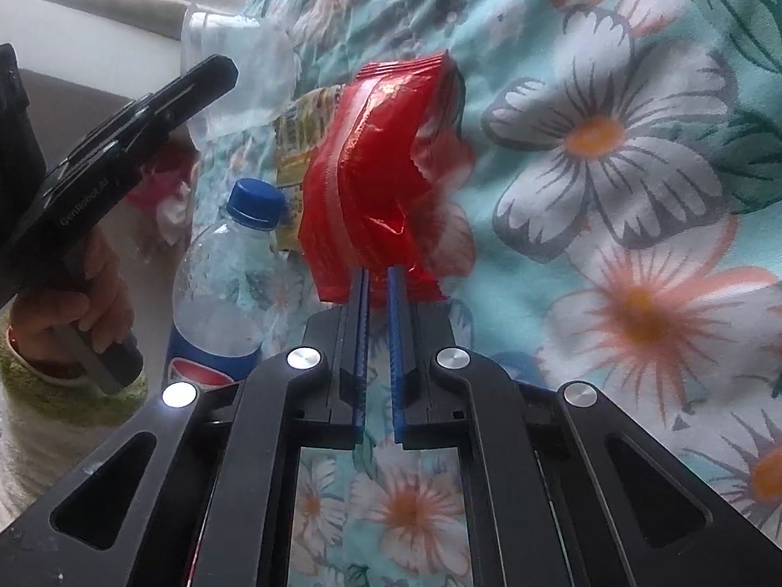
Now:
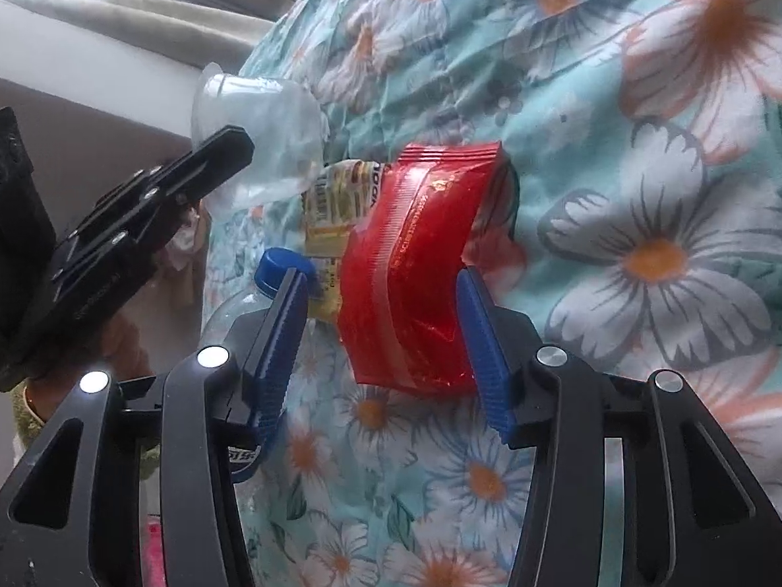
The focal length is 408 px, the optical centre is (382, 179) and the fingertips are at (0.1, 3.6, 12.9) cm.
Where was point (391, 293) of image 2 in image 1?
[341, 189]
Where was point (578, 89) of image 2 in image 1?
out of view
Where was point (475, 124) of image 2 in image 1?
[426, 40]
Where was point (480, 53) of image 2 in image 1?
out of view
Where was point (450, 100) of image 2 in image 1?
[404, 22]
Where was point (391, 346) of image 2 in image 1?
[345, 248]
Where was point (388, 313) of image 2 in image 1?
[339, 211]
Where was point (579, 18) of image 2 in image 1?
out of view
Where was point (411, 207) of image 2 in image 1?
[362, 109]
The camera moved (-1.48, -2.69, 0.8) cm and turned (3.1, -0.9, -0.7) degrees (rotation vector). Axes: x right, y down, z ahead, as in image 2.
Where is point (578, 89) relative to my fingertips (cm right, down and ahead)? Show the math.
Match in image 1: out of view, so can't triangulate
Estimated depth ≈ 11.4 cm
Right of the camera ≈ 6.1 cm
Down from the camera ≈ -2.8 cm
From the fingertips = (right, down, depth) - fingertips = (6.1, -2.8, 11.4) - (0.1, 3.6, 12.9) = (6.0, -6.4, -1.5) cm
Would the fingertips close on that exact spot? no
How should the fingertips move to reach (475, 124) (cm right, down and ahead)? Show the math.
Match in image 1: (426, 40)
Lens distortion: too large to triangulate
Estimated depth ≈ 15.2 cm
Right of the camera = (x - centre x) × depth / focal length = (475 - 382) × 15.2 / 408 = 3.5 cm
Down from the camera = (y - centre y) × depth / focal length = (124 - 179) × 15.2 / 408 = -2.0 cm
From the fingertips = (right, down, depth) - fingertips = (3.5, -2.0, 15.2) - (0.1, 3.6, 12.9) = (3.4, -5.6, 2.3) cm
Would the fingertips close on that exact spot? no
